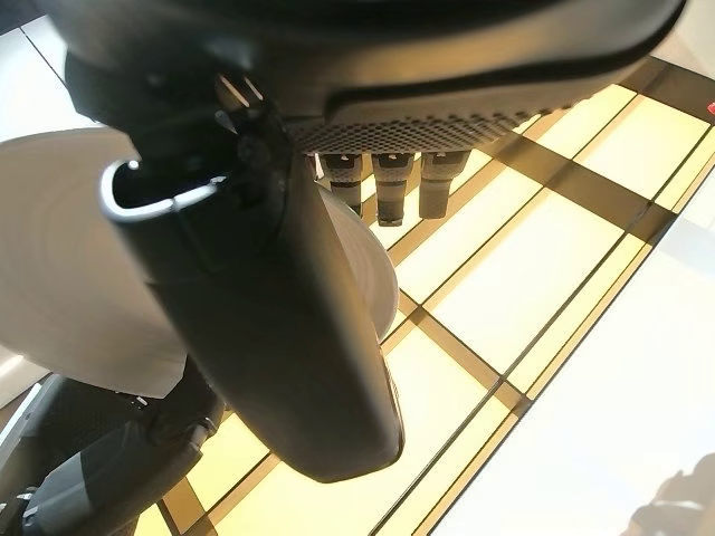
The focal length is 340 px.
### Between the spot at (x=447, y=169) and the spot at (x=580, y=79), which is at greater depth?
spot at (x=447, y=169)

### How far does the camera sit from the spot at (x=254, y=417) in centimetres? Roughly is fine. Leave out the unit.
8

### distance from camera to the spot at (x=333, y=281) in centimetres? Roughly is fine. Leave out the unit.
7

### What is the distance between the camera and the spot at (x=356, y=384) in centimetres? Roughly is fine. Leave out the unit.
8

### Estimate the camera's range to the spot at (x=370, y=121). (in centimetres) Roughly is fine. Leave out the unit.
6

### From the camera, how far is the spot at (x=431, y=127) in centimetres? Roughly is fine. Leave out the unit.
7

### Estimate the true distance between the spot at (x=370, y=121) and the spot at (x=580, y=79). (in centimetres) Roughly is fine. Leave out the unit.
3

